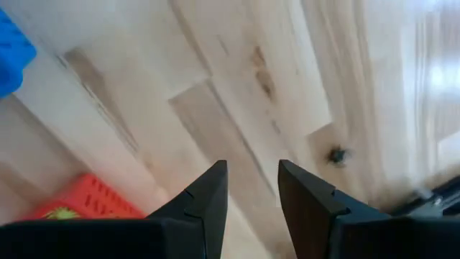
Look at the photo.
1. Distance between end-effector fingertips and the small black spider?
~0.193m
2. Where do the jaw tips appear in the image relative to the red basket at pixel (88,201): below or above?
above
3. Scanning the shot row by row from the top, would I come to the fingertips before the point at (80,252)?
yes
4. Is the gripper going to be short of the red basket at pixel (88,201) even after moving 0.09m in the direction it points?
no
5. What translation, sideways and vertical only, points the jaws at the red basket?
left by 0.117m, then down by 0.052m
